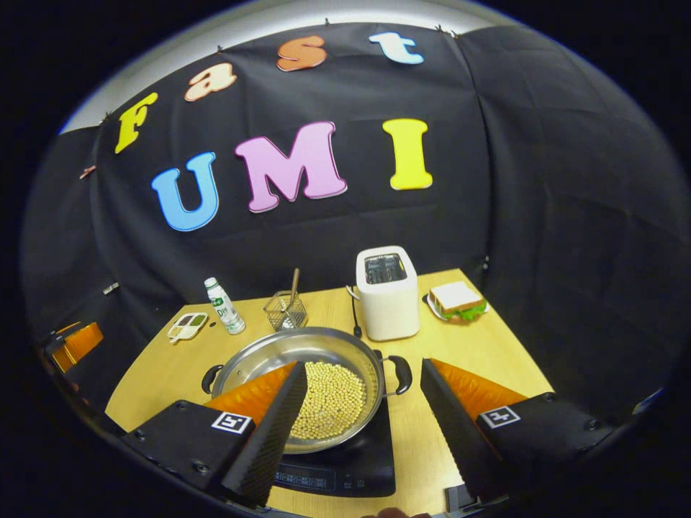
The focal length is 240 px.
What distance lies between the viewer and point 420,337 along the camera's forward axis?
0.479 metres

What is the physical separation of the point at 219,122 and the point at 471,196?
1.076 meters

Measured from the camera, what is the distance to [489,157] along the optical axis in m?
0.770

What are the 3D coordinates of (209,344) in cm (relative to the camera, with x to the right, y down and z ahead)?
(-43.6, 29.8, 59.2)

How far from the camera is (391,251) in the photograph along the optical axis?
2.044ft

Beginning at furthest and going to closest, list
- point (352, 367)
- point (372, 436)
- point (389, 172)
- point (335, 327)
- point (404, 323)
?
point (389, 172), point (335, 327), point (404, 323), point (352, 367), point (372, 436)

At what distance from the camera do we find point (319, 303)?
2.362 ft

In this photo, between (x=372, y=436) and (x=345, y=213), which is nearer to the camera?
(x=372, y=436)

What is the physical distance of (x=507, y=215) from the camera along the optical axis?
0.770m

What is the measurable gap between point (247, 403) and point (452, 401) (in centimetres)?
10.1

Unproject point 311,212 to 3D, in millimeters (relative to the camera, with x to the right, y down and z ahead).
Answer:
(-125, -190, 819)

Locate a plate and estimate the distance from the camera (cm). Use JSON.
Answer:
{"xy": [432, 305], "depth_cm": 56.0}

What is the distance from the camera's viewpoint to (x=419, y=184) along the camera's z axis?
0.800m

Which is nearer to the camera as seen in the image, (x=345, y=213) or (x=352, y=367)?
(x=352, y=367)

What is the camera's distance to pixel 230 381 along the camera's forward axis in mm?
331

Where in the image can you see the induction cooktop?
[359, 471]

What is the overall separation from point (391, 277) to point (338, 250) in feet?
1.386

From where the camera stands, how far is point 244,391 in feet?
0.327

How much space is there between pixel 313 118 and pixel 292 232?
492 mm
